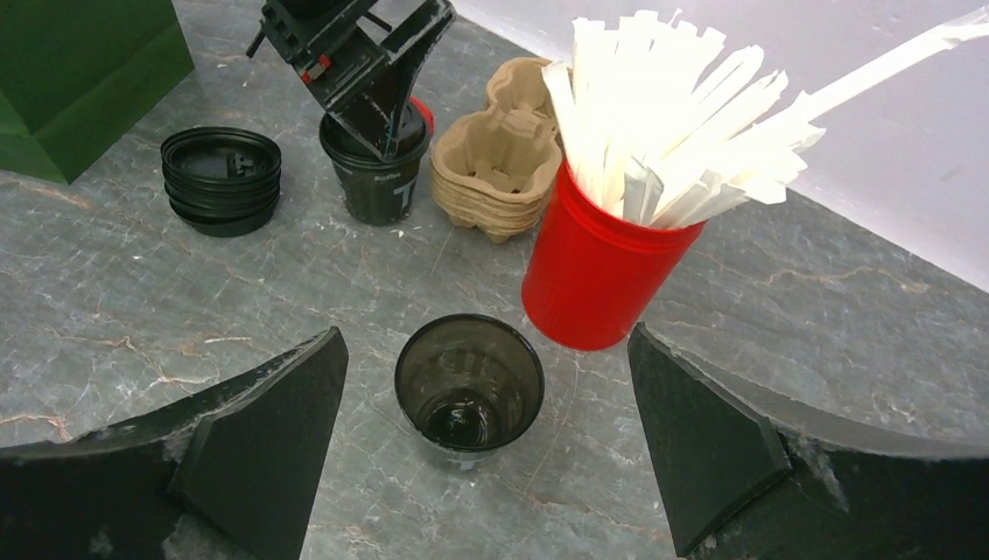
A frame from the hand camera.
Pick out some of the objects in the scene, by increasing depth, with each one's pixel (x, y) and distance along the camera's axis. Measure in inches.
white paper-wrapped straw: [948, 35], 9.2 in
white paper-wrapped straw: [729, 197], 10.4 in
white paper-wrapped straw: [555, 76], 11.5 in
white paper-wrapped straw: [583, 27], 12.2 in
white paper-wrapped straw: [594, 112], 12.6 in
red plastic cup: [591, 274], 14.1 in
black plastic cup: [471, 385], 15.1 in
green paper bag: [76, 75], 17.2 in
black cup lid: [224, 154], 17.6 in
brown cardboard cup carrier: [495, 169], 19.3 in

